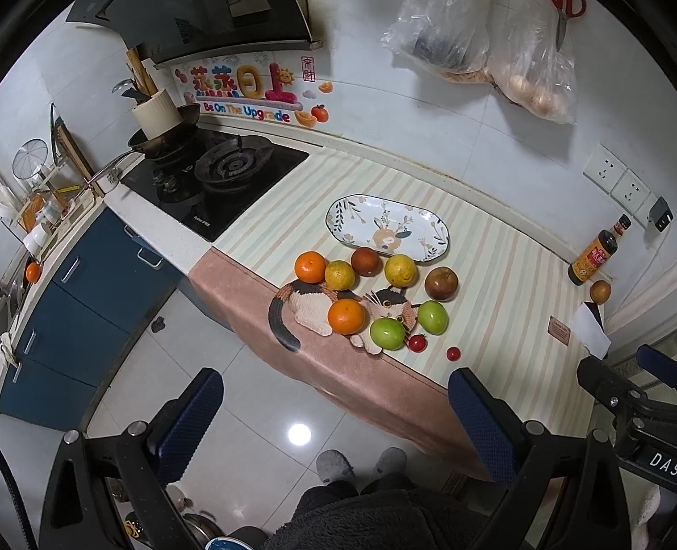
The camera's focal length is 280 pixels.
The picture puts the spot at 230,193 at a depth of 27 inches.
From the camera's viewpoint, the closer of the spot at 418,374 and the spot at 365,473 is the spot at 418,374.
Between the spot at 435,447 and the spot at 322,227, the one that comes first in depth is the spot at 435,447.
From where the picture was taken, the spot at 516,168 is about 20 inches away.
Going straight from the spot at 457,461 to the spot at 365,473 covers 28 inches.
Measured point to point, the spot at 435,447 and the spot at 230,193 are 31 inches apart.
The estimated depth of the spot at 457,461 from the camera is 17 inches.
